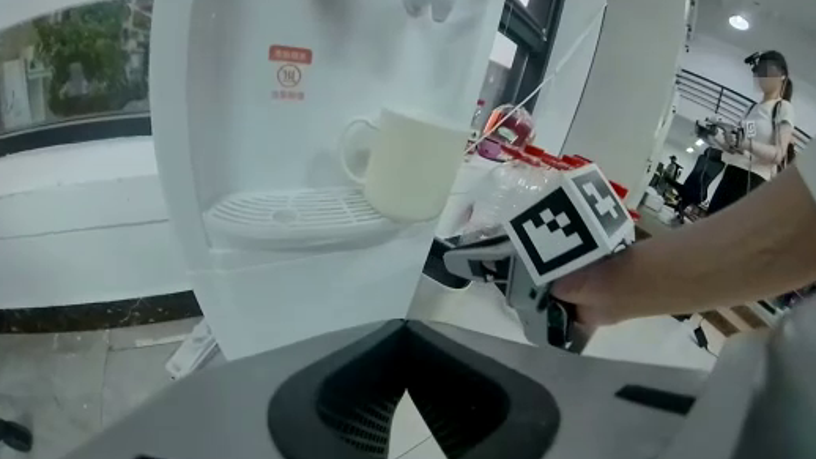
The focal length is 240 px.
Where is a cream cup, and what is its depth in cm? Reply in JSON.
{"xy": [410, 163], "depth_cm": 18.8}
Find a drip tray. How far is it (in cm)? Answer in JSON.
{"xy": [287, 215], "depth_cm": 18.7}
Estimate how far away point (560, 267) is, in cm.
15.9
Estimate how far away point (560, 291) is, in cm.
17.7
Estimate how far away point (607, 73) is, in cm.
90.1
